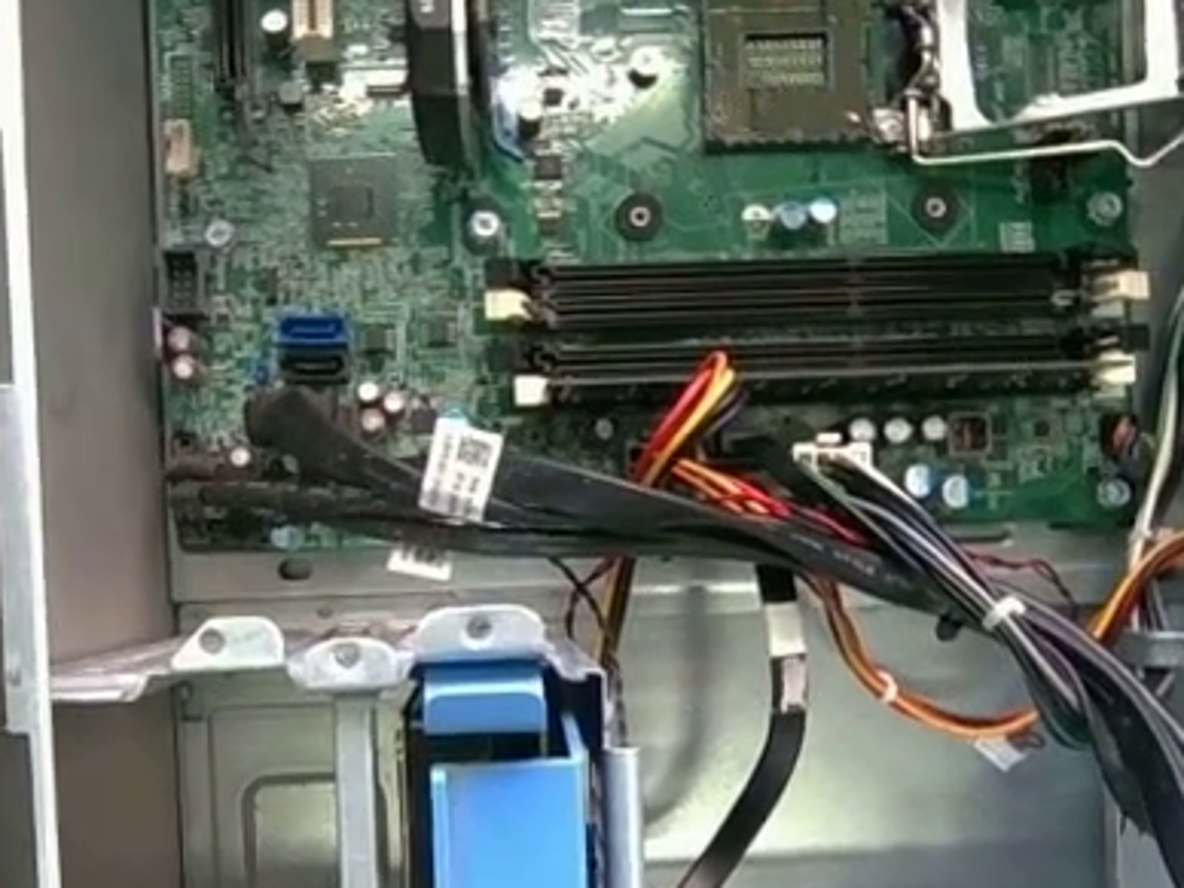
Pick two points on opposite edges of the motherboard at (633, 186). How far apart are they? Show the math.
Real span ≈ 24.2 cm
Edge pixels: (163, 186), (1127, 186)
Span in pixels = 1127 - 163 = 964 px
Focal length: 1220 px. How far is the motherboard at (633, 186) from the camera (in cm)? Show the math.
Distance from the camera = focal length × real span / span in pixels = 1220 × 24.2 / 964 = 30.6 cm
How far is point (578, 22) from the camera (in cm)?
30.1
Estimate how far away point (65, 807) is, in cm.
22.6
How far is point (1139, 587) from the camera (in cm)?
28.3
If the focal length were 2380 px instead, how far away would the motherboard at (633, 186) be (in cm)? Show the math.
Distance from the camera = focal length × real span / span in pixels = 2380 × 24.2 / 964 = 59.7 cm
